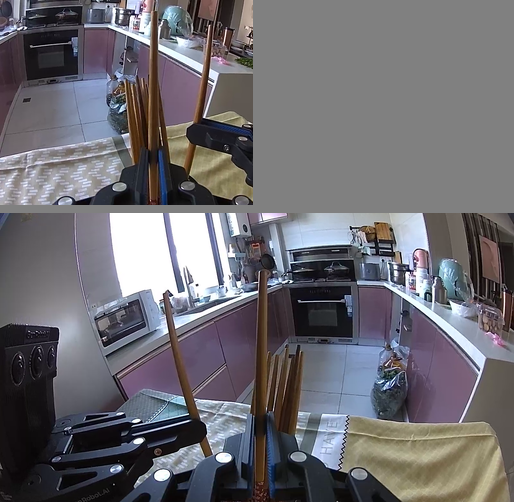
Prompt: Depth of the spot at (56, 127) from the viewer in feet?
Response: 5.1ft

Prompt: Is the spot at (55, 170) or is the spot at (137, 87) the farther one from the camera?
Response: the spot at (55, 170)

Prompt: What's the 3D distance the spot at (214, 3) to the spot at (91, 11) in feet?
Response: 8.7ft

Prompt: Estimate how far from the lens the spot at (247, 157) is. [feet]
Response: 0.3ft

Prompt: distance from camera to the spot at (214, 3) in feet?
Response: 9.9ft

